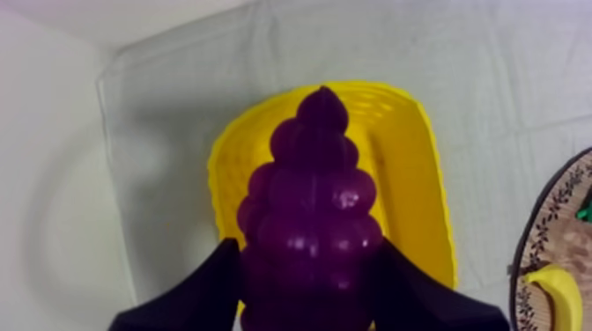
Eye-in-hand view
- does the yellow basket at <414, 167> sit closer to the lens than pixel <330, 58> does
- yep
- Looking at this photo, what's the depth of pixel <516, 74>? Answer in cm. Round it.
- 34 centimetres
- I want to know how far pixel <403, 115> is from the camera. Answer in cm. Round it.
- 29 centimetres
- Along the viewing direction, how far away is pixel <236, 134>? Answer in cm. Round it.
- 30 centimetres
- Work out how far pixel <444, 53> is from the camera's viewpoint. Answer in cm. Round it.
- 36 centimetres
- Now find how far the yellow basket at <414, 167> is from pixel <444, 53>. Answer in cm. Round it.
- 16 centimetres
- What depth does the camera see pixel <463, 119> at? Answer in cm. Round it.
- 36 centimetres
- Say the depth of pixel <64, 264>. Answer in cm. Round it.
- 33 centimetres
